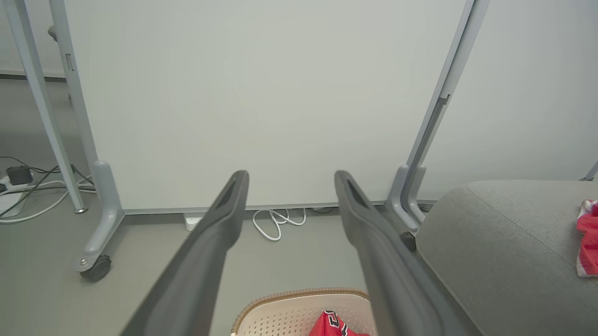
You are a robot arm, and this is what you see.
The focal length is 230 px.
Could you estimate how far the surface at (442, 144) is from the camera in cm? 82.8 centimeters
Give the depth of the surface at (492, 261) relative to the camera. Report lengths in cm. 43.5 centimeters
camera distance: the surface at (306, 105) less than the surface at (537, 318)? Nope
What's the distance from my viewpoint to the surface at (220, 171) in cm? 69.0 centimeters
